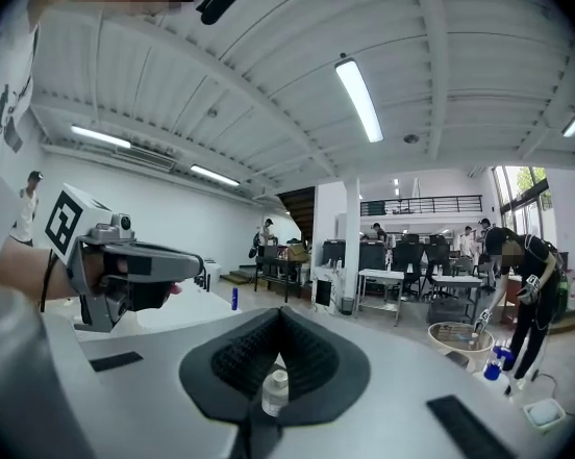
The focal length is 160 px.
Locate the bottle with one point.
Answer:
(274, 390)

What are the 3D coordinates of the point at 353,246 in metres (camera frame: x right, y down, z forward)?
(1.371, 0.345, 3.142)

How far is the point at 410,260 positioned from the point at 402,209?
245.50 inches

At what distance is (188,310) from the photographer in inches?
43.95

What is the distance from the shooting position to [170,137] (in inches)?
91.56

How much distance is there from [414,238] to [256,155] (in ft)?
12.080

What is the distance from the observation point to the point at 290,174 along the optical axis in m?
4.186

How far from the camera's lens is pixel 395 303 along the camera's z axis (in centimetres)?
260.7

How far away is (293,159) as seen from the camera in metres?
3.197

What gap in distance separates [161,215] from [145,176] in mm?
1165

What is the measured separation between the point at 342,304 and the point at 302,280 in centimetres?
118.9

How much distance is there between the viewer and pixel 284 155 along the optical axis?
3281mm

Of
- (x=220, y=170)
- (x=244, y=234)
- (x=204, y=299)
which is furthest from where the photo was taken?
(x=244, y=234)

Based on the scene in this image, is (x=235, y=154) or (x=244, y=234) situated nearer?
(x=235, y=154)

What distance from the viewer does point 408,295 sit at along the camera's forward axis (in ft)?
9.269

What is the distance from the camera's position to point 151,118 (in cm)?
186.2

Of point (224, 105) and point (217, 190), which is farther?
point (217, 190)

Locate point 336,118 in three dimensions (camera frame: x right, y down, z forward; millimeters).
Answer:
(781, -1726, 2104)
